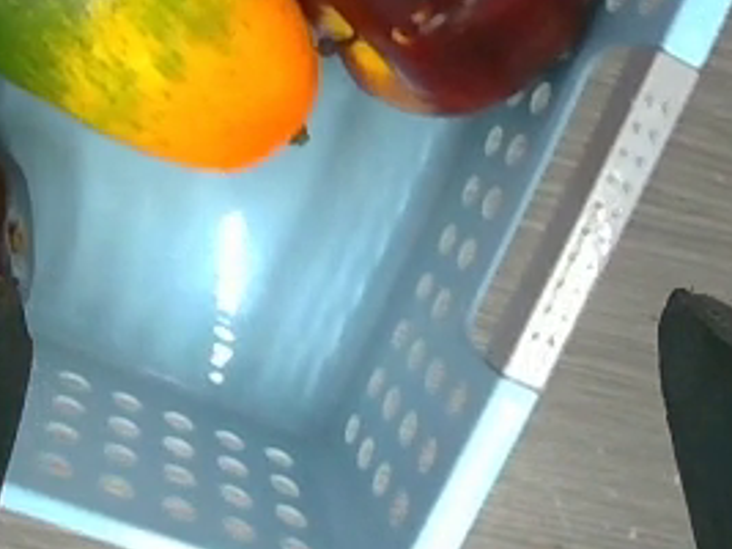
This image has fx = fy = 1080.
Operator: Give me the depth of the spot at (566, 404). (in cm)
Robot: about 33.9 centimeters
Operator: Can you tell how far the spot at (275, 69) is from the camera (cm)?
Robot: about 24.3 centimeters
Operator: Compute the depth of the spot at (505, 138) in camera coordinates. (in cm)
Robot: about 28.4 centimeters
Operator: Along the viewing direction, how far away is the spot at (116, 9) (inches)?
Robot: about 8.8 inches
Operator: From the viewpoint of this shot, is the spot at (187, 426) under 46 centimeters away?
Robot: yes
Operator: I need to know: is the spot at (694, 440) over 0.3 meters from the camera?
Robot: no
